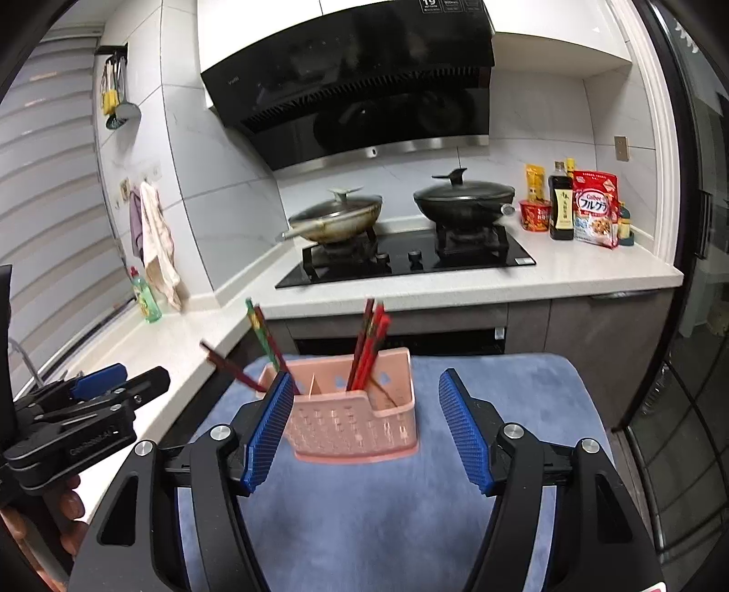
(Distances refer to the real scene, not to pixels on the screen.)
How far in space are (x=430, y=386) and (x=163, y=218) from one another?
0.878 m

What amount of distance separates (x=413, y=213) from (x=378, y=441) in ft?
3.256

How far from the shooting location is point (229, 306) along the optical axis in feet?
2.632

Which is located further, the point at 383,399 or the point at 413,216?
the point at 413,216

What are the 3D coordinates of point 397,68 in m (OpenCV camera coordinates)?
(0.087, -0.680, 0.589)

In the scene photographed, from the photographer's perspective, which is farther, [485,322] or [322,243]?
[322,243]

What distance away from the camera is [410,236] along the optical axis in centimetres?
103.5

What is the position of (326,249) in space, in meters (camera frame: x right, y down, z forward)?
(-0.140, -0.198, 0.965)

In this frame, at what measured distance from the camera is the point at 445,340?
2.348 ft

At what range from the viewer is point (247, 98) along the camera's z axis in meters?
0.673

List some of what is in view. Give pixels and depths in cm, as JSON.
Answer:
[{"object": "pink perforated utensil holder", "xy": [356, 424], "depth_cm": 31.7}, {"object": "blue mat", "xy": [387, 523], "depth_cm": 26.8}]

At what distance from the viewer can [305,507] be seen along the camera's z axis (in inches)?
11.87

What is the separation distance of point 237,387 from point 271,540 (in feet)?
1.164

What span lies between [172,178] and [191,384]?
580 millimetres

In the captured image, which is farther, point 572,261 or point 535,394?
point 572,261

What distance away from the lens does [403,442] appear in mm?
345

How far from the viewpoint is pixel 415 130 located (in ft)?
2.873

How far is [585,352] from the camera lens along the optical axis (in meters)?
0.641
